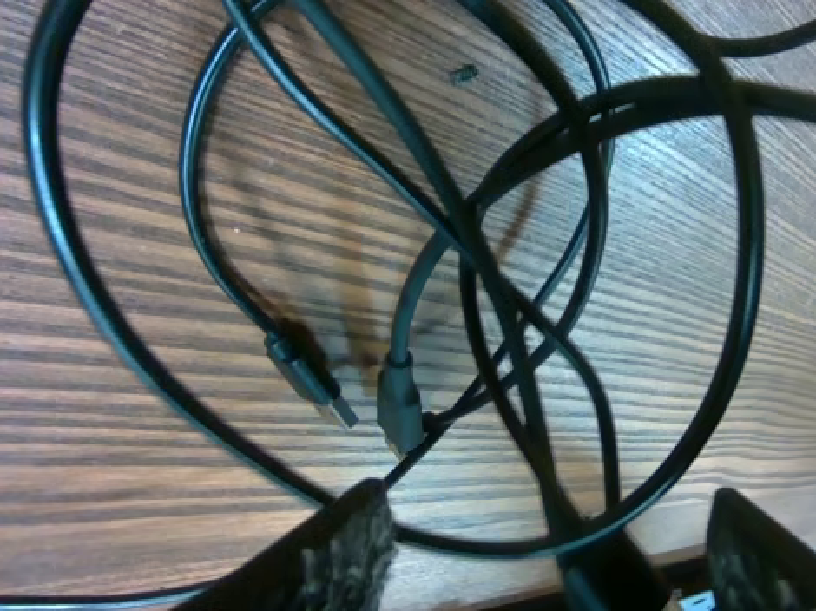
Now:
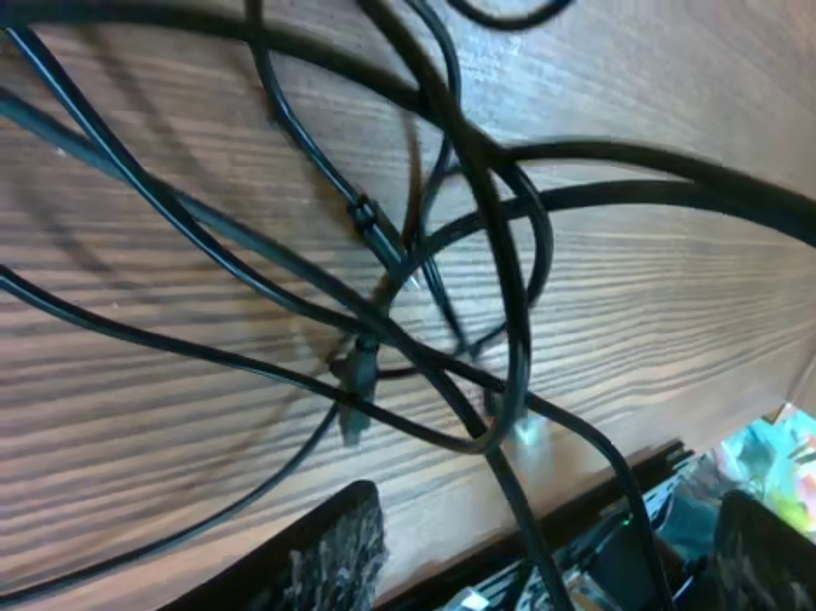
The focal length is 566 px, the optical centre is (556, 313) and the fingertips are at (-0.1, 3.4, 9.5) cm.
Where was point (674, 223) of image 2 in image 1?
out of view
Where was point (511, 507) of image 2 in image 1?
[557, 567]
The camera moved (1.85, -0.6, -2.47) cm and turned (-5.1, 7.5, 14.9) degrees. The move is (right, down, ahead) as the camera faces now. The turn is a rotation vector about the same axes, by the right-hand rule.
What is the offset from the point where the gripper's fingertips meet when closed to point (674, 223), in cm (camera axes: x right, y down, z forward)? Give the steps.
In image 1: out of view, so can't triangulate
Estimated depth ≈ 31.5 cm
Right of the camera = (x − centre x) × depth ÷ focal length = (674 − 556) × 31.5 ÷ 566 = 6.6 cm
Down from the camera = (y − centre y) × depth ÷ focal length = (223 − 313) × 31.5 ÷ 566 = -5.0 cm
From the fingertips = (right, down, depth) − fingertips = (6.6, -5.0, 31.5) − (-0.1, 3.4, 9.5) = (6.7, -8.4, 22.0) cm
Between the fingers? no
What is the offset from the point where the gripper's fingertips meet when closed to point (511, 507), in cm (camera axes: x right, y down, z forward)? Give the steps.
In image 1: (557, 567)
Lens distortion: small
Corrected for the turn = (557, 567) rotated by (5.1, -7.5, -14.9) degrees = (542, 510)
Shift in x = 542 − 511 = 31 px
Pixels from centre = 542 − 556 = -14 px
Depth = (focal length × move right − pixels from centre × move ahead) ÷ shift = (566 × 1.85 − (-14) × (-2.47)) ÷ 31 = (1047.1 − 34.58) ÷ 31 = 1012.52 ÷ 31 = 32.7 cm
Right of the camera = (x − centre x) × depth ÷ focal length = (511 − 556) × 32.7 ÷ 566 = -2.6 cm
Down from the camera = (y − centre y) × depth ÷ focal length = (507 − 313) × 32.7 ÷ 566 = 11.2 cm
From the fingertips = (right, down, depth) − fingertips = (-2.6, 11.2, 32.7) − (-0.1, 3.4, 9.5) = (-2.5, 7.8, 23.2) cm
Between the fingers? no
